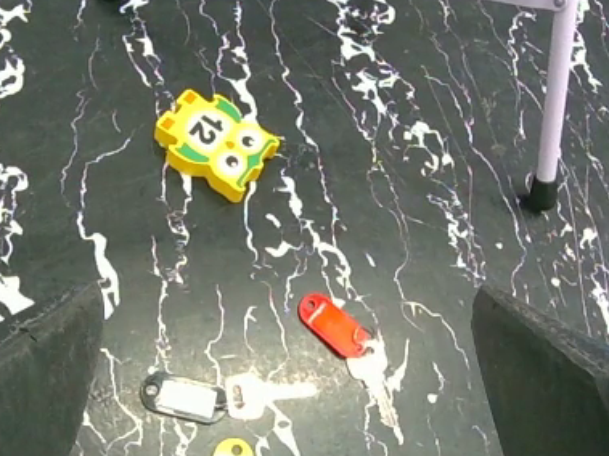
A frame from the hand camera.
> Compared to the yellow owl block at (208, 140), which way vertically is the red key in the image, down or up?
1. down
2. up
1
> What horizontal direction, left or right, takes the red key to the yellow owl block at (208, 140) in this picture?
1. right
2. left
2
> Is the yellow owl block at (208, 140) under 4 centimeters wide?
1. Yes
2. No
2
